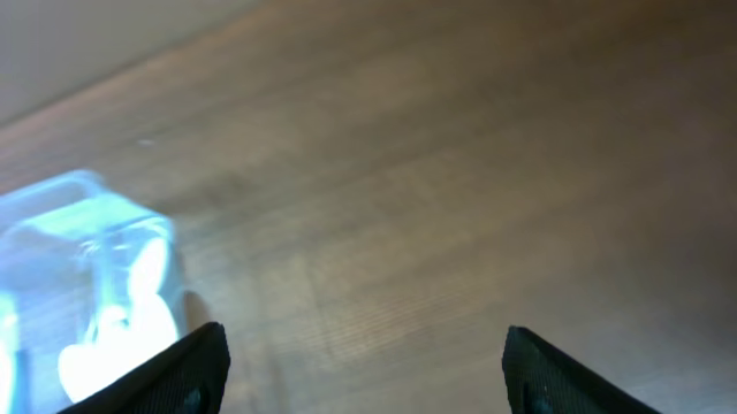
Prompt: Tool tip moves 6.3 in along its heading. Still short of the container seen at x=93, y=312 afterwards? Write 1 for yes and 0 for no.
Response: 1

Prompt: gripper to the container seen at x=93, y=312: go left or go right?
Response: Left for the container seen at x=93, y=312.

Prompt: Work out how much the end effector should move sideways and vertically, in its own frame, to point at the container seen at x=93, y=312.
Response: You'd move 10.3 in to the left and 6.6 in down.

